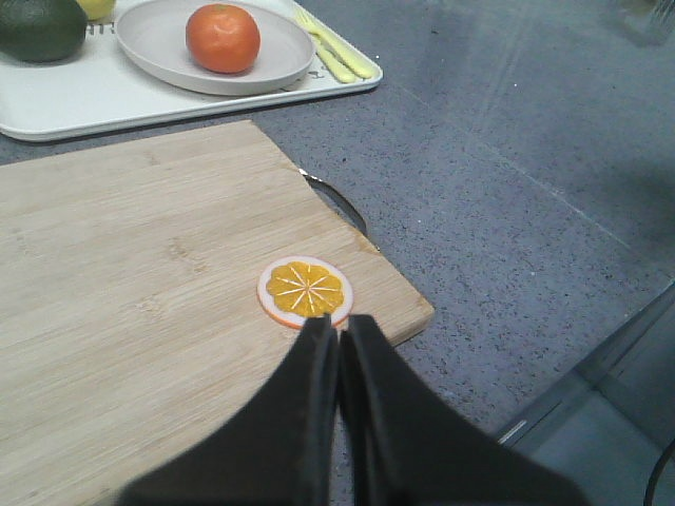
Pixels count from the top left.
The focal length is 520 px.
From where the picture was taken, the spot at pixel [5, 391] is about 242 mm away.
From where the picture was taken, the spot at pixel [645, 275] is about 416 mm away.
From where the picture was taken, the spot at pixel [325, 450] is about 88 mm away.
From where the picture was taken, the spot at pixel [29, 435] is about 230 mm away.
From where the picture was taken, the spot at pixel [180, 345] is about 277 mm away.
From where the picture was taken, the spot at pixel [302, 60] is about 557 mm away.
